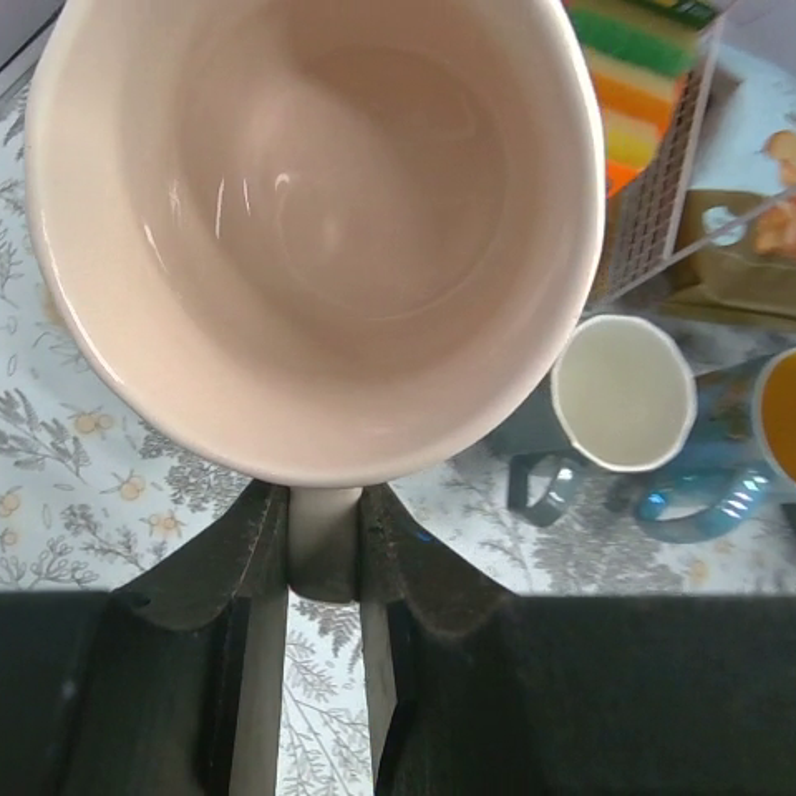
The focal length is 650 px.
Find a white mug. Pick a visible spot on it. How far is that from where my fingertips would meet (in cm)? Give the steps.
Where the fingertips would meet: pixel (324, 482), depth: about 14.9 cm
White mug: pixel (319, 216), depth: about 13.5 cm
Ahead = object depth - fingertip depth = 13.5 - 14.9 = -1.4 cm
Right of the fingertips: about -0.1 cm
Down from the fingertips: about -5.7 cm
Distance = sqrt(ahead^2 + right^2 + down^2) = sqrt((-1.4)^2 + (-0.1)^2 + (-5.7)^2) = 5.9 cm
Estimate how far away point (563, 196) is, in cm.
10.6
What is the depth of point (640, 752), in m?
0.029
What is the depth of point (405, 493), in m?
0.416
